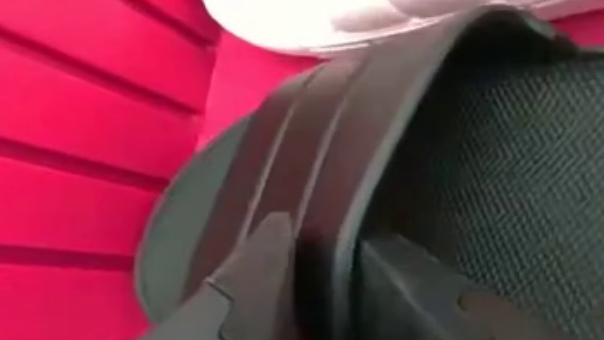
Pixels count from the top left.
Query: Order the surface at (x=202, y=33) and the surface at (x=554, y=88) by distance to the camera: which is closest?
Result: surface at (x=554, y=88)
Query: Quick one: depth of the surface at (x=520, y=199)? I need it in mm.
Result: 127
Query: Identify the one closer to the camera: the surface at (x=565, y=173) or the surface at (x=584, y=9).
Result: surface at (x=565, y=173)
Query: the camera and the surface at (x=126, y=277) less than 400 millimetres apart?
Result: yes
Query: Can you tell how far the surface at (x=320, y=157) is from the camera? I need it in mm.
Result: 108
